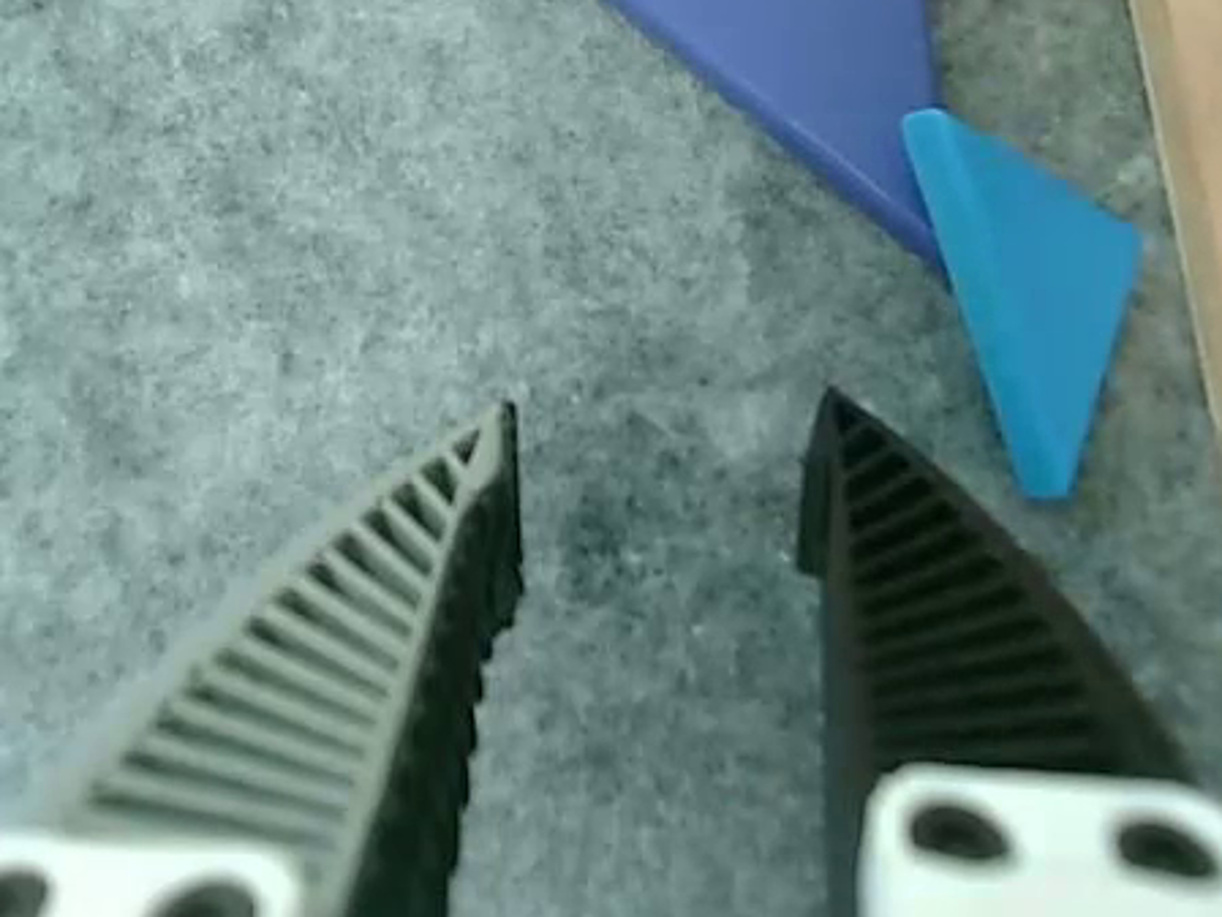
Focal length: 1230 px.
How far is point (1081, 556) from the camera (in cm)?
14.4
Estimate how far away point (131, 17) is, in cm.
15.8
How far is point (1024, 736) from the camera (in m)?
0.088
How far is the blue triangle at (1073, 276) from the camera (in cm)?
15.0
